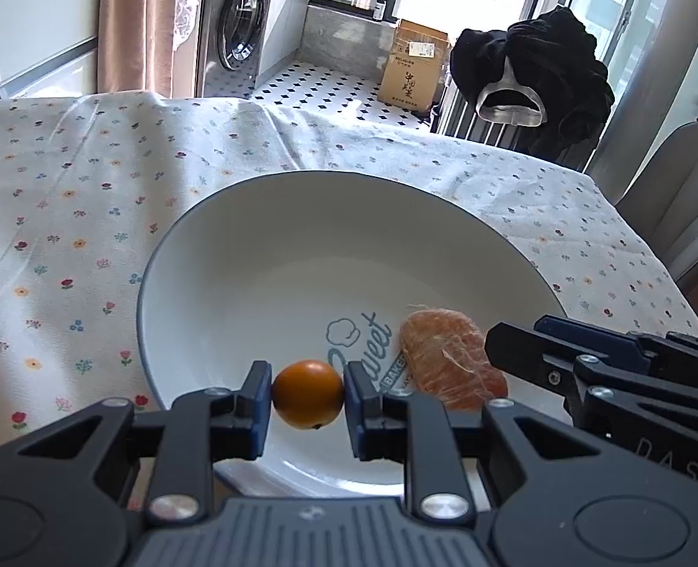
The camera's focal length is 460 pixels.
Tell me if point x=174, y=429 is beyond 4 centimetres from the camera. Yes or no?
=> yes
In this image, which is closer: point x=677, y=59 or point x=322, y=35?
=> point x=677, y=59
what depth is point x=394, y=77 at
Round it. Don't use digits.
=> two hundred twenty-six centimetres
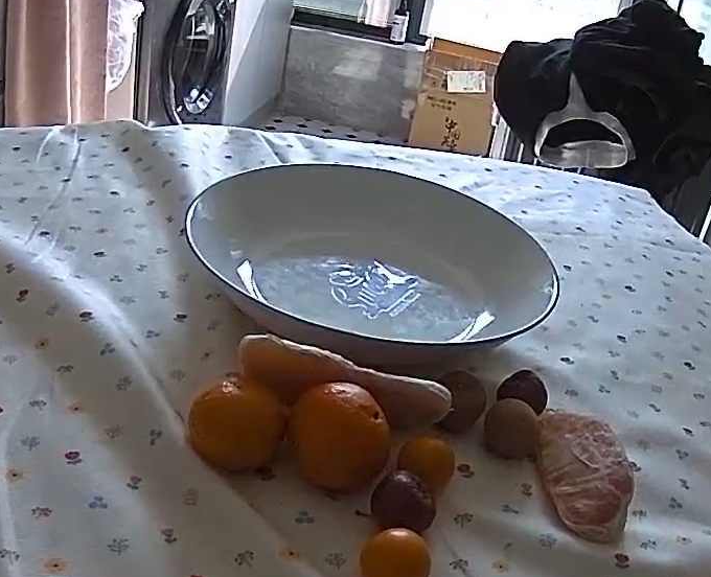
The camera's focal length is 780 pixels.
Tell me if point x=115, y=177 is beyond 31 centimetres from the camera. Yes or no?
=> yes
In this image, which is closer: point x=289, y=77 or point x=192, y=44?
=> point x=192, y=44
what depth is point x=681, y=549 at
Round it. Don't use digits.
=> thirty centimetres
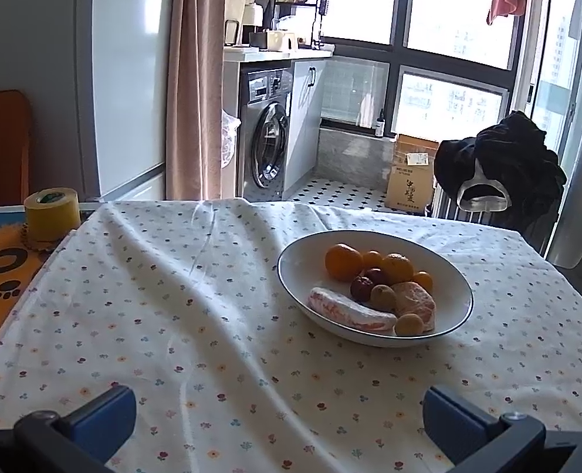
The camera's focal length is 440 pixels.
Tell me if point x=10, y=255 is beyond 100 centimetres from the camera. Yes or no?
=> no
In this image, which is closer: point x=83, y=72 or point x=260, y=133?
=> point x=83, y=72
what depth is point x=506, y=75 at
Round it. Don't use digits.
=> two hundred fifty-one centimetres
